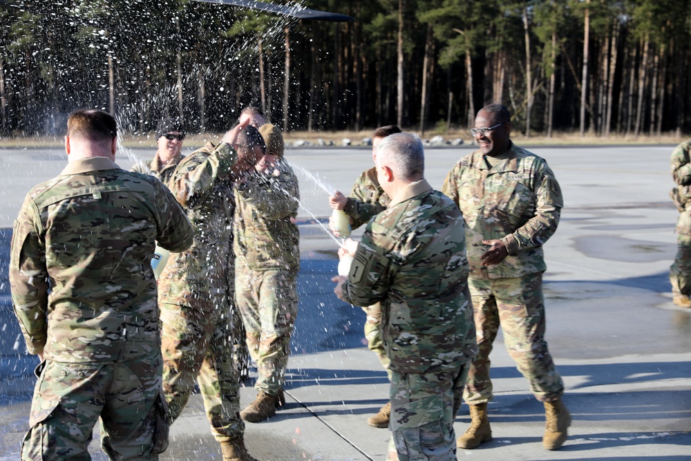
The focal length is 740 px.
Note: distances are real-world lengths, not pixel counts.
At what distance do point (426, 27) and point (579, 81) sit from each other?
1632 centimetres

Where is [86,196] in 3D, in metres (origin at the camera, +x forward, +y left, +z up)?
(2.86, 0.99, 0.13)

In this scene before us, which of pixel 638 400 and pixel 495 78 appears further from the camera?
pixel 495 78

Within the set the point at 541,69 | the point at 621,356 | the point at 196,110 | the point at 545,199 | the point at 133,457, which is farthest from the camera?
the point at 541,69

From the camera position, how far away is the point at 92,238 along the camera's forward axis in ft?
9.40

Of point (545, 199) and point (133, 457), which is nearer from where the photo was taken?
point (133, 457)

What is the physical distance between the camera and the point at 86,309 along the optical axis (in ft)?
9.48

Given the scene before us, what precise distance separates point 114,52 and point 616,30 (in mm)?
46093

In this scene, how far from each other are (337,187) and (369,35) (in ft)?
116

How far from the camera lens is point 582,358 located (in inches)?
235

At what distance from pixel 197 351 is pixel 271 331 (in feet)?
3.16

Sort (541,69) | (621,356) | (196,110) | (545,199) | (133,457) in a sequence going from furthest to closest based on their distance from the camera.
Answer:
(541,69) > (196,110) > (621,356) > (545,199) > (133,457)

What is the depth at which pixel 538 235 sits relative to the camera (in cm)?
430

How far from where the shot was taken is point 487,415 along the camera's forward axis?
15.1 ft

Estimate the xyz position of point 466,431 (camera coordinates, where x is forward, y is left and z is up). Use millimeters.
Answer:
(4387, -716, -1187)

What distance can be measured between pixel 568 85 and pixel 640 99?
1099 cm

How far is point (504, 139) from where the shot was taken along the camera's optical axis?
4.56 metres

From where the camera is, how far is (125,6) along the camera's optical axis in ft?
40.2

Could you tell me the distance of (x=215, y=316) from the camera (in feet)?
13.1

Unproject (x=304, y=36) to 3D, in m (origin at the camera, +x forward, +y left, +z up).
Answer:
(46.84, 2.59, 12.24)

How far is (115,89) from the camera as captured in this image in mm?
33094

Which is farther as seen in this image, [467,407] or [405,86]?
[405,86]

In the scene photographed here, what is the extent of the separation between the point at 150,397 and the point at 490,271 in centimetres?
219
